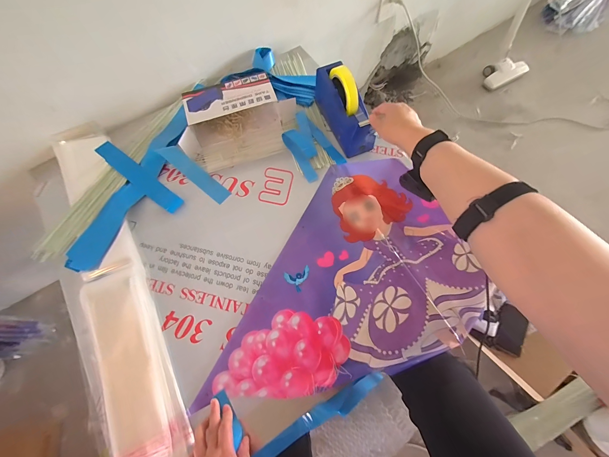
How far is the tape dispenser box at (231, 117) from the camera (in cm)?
62.8
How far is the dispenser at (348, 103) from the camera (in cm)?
59.2
